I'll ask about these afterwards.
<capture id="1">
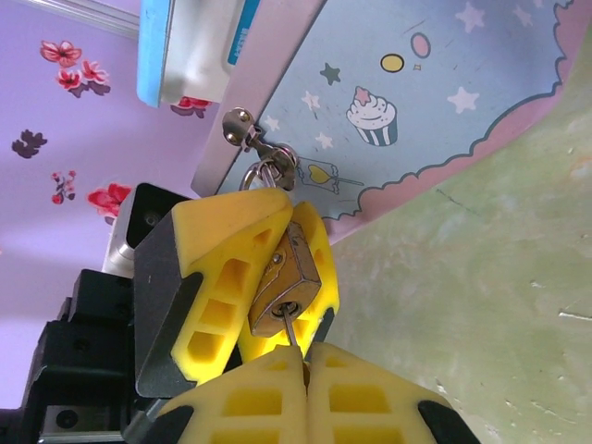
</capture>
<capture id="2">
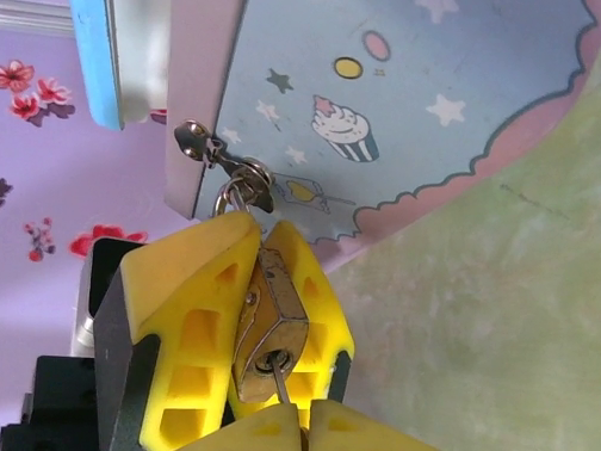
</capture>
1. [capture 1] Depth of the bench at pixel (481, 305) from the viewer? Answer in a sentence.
The depth at the bench at pixel (481, 305) is 17.2 cm.
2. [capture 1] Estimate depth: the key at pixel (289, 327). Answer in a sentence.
The estimated depth of the key at pixel (289, 327) from the camera is 11.0 cm.
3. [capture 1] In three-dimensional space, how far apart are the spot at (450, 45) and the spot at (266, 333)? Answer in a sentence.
Taking depth into account, the spot at (450, 45) and the spot at (266, 333) are 9.7 cm apart.
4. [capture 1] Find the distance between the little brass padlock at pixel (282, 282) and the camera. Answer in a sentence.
The distance between the lens and the little brass padlock at pixel (282, 282) is 10.7 cm.
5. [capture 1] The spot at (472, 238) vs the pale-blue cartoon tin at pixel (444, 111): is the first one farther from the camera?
Yes.
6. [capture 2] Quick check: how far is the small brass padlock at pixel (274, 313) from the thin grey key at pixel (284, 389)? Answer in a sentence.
Measured point to point, the small brass padlock at pixel (274, 313) and the thin grey key at pixel (284, 389) are 2.0 cm apart.
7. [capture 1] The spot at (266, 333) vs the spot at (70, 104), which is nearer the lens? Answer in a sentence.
In the comparison between the spot at (266, 333) and the spot at (70, 104), the closer to the camera is the spot at (266, 333).
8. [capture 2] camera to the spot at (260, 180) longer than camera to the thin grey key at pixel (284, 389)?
Yes.
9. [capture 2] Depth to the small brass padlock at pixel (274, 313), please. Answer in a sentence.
The photo places the small brass padlock at pixel (274, 313) at a depth of 10.2 cm.
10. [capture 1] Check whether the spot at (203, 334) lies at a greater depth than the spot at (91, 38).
No.
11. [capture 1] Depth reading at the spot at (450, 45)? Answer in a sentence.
Along the camera's viewing axis, the spot at (450, 45) is 9.0 cm out.
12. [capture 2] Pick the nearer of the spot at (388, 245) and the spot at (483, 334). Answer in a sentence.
Between the spot at (388, 245) and the spot at (483, 334), the one more in the foreground is the spot at (483, 334).
